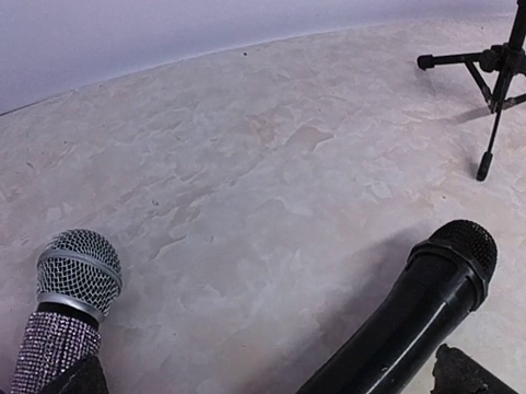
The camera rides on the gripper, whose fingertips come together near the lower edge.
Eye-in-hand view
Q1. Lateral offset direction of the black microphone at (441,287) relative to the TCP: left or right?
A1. right

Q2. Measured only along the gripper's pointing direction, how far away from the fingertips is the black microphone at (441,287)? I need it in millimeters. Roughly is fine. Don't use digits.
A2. sixty-seven millimetres

